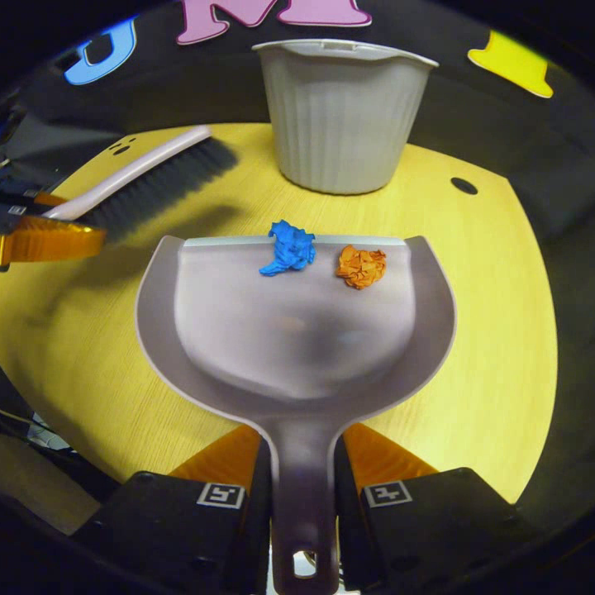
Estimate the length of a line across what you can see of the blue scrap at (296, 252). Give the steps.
Real span ≈ 3.1 cm
Edges: (274, 247), (314, 257)
Apparent span = √((314 - 274)² + (257 - 247)²) = 41 px
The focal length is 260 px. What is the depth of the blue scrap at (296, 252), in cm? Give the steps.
Depth = focal length × real span / apparent span = 260 × 3.1 / 41 = 19.7 cm
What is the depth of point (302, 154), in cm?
29.3
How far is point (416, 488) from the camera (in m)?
0.061
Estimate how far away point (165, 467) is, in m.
0.176
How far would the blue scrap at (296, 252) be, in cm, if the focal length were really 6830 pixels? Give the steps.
Depth = focal length × real span / apparent span = 6830 × 3.1 / 41 = 516.4 cm
